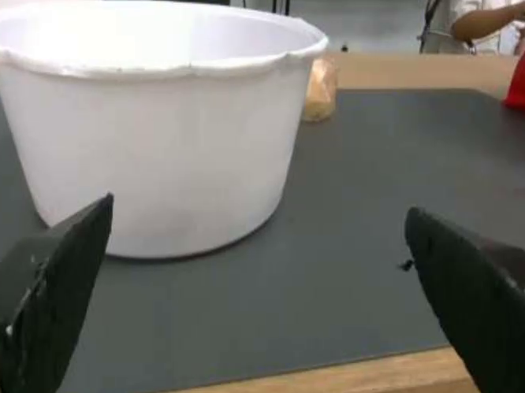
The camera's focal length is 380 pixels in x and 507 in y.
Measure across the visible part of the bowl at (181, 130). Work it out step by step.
True span ≈ 17.8 cm
Edge pixels: (8, 124), (297, 135)
Apparent span = √((297 - 8)² + (135 - 124)²) = 289 px
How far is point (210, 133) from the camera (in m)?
0.209
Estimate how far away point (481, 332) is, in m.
0.093
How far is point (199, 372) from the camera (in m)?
0.179
